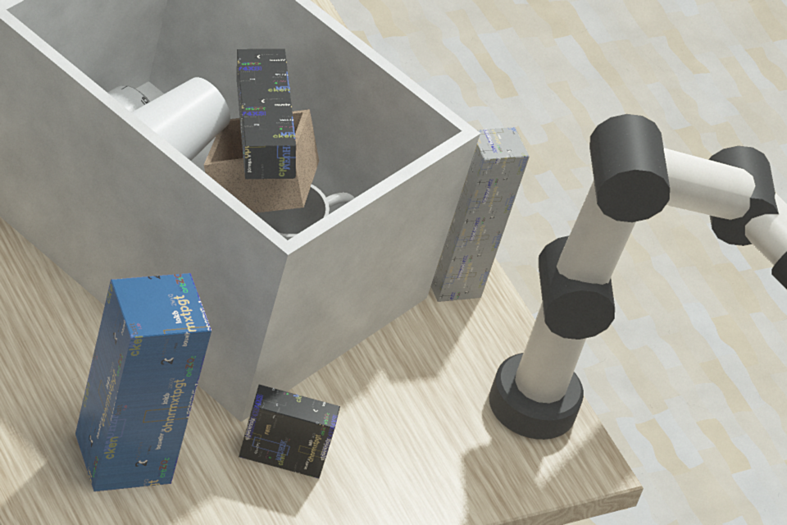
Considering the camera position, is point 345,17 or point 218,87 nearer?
point 218,87

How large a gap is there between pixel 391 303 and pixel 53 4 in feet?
1.376

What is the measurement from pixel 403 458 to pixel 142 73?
51.2 cm

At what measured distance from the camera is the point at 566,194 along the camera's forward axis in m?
4.610

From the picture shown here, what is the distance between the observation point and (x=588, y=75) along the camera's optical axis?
4.794 metres

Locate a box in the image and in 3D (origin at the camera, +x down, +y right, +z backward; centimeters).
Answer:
(289,431), at (15.0, -9.2, -301.7)

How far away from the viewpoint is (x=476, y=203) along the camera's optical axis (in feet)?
10.343

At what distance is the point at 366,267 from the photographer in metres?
3.080

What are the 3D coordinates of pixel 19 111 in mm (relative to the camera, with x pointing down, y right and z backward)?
(-138, -342, -3101)

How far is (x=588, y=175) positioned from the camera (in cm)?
464.8

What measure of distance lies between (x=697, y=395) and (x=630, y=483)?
1277mm

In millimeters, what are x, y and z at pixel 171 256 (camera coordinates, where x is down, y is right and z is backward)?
(-5, -199, -3042)

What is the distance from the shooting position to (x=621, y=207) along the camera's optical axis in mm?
2939

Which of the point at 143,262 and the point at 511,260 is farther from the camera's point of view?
the point at 511,260

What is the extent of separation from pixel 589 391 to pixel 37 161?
139.5 centimetres

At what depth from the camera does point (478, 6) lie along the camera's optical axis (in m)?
4.847

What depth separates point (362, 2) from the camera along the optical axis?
4797 mm

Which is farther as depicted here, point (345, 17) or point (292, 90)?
point (345, 17)
